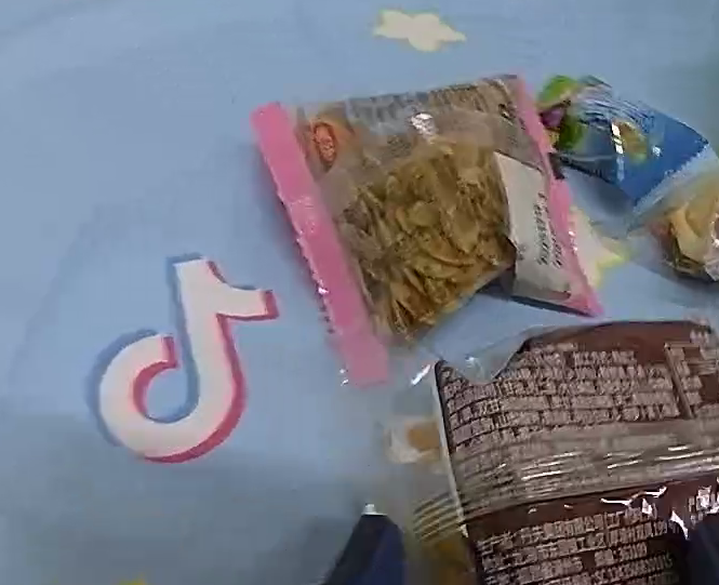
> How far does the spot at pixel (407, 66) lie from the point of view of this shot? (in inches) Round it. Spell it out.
Ten inches.
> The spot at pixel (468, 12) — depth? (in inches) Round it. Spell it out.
Twelve inches.
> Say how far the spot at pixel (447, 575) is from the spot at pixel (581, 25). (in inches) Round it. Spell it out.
Eleven inches.
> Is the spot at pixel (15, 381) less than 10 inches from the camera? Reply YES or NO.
YES.
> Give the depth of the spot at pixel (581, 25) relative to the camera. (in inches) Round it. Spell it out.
Twelve inches.
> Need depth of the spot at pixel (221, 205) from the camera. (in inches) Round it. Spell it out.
Seven inches.
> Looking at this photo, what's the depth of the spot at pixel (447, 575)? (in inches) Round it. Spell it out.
Four inches.
